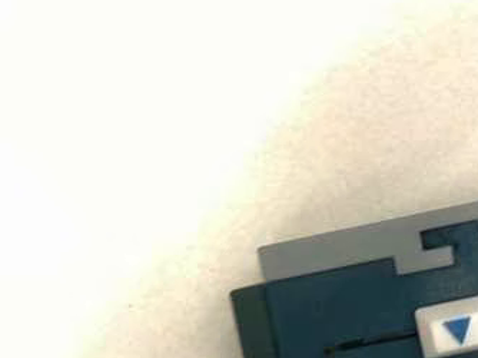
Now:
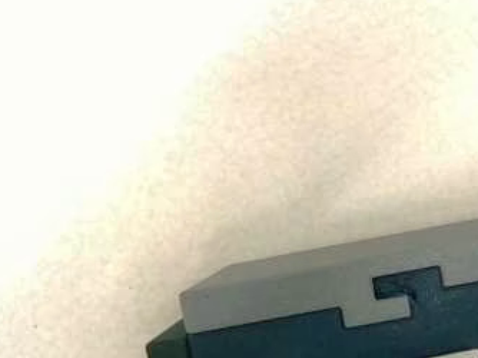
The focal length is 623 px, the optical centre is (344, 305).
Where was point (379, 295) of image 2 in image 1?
[427, 246]
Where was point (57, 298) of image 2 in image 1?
[154, 267]
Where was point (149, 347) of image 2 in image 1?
[232, 294]
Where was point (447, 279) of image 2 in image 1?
out of view
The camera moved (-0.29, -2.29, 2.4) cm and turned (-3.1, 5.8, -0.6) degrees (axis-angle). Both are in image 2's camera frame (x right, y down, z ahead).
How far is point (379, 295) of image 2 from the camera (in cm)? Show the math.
Match in image 1: (427, 246)
Lens distortion: small
With the camera's turn undone = (427, 246) rotated by (3.1, -5.8, 0.6) degrees = (365, 213)
Parallax in y = 213 - 295 = -82 px
Pixels from centre = 213 - 305 = -92 px
Depth = (focal length * move down - pixels from centre * move ahead) / parallax = (623 * (-2.29) - (-92) * 2.4) / (-82) = (-1426.67 - (-220.8)) / (-82) = -1205.87 / (-82) = 14.7 cm
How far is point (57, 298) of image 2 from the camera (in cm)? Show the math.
Match in image 1: (154, 267)
Lens distortion: small
With the camera's turn undone = (154, 267) rotated by (3.1, -5.8, 0.6) degrees = (82, 229)
Parallax in y = 229 - 298 = -69 px
Pixels from centre = 229 - 305 = -76 px
Depth = (focal length * move down - pixels from centre * move ahead) / parallax = (623 * (-2.29) - (-76) * 2.4) / (-69) = (-1426.67 - (-182.4)) / (-69) = -1244.27 / (-69) = 18.0 cm
